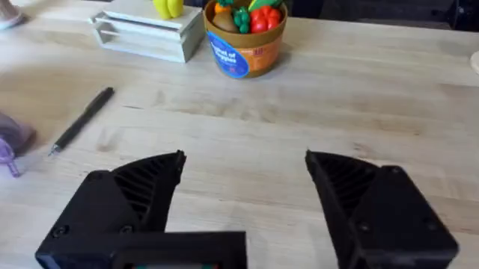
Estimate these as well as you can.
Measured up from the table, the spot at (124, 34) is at twenty-seven millimetres.
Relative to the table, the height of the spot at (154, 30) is fifty millimetres.
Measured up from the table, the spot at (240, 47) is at seventy-seven millimetres.
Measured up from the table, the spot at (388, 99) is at zero millimetres.
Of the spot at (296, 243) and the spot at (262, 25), the spot at (262, 25) is higher.
